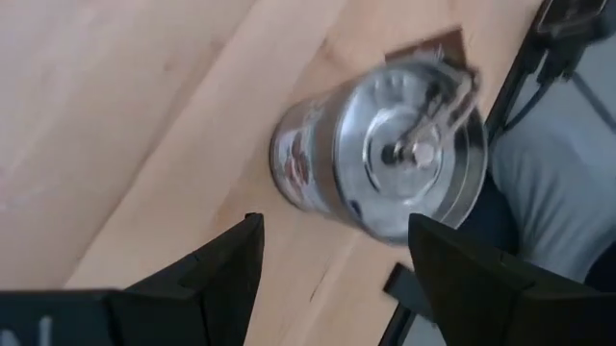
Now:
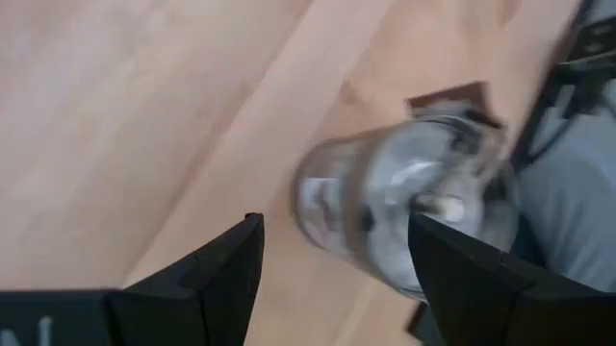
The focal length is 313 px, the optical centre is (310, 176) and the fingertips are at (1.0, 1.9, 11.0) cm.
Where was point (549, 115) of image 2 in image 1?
[523, 83]
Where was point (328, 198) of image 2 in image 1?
[303, 146]
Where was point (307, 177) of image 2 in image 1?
[283, 133]
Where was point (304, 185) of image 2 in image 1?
[280, 142]
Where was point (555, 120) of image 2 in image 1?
[530, 87]
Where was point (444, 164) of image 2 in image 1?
[418, 112]
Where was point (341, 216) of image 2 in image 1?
[312, 163]
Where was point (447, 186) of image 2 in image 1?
[420, 134]
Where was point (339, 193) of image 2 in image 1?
[311, 139]
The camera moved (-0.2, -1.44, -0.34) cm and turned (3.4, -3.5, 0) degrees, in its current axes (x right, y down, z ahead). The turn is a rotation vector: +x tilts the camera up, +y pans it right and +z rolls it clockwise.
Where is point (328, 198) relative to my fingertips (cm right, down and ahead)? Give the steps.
Same point in image 1: (303, 146)
Lens distortion: small
With the camera's turn undone = (303, 146) rotated by (-3.4, 3.5, 0) degrees = (322, 165)
Parallax in y = 165 - 198 = -33 px
Pixels from centre = 165 - 176 = -11 px
Depth = (focal length * move down - pixels from centre * move ahead) / parallax = (313 * (-1.44) - (-11) * (-0.34)) / (-33) = (-450.72 - 3.74) / (-33) = -454.46 / (-33) = 13.8 cm
Right of the camera = (x - centre x) * depth / focal length = (328 - 310) * 13.8 / 313 = 0.8 cm
Down from the camera = (y - centre y) * depth / focal length = (198 - 176) * 13.8 / 313 = 1.0 cm
From the fingertips = (right, down, depth) - fingertips = (0.8, 1.0, 13.8) - (1.0, 1.9, 11.0) = (-0.2, -0.9, 2.8) cm
Between the fingers? no
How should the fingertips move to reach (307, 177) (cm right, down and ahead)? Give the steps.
Same point in image 1: (283, 133)
Lens distortion: small
With the camera's turn undone = (283, 133) rotated by (-3.4, 3.5, 0) degrees = (302, 152)
Parallax in y = 152 - 177 = -25 px
Pixels from centre = 152 - 176 = -24 px
Depth = (focal length * move down - pixels from centre * move ahead) / parallax = (313 * (-1.44) - (-24) * (-0.34)) / (-25) = (-450.72 - 8.16) / (-25) = -458.88 / (-25) = 18.4 cm
Right of the camera = (x - centre x) * depth / focal length = (307 - 310) * 18.4 / 313 = -0.2 cm
Down from the camera = (y - centre y) * depth / focal length = (177 - 176) * 18.4 / 313 = 0.1 cm
From the fingertips = (right, down, depth) - fingertips = (-0.2, 0.1, 18.4) - (1.0, 1.9, 11.0) = (-1.2, -1.8, 7.4) cm
Between the fingers? no
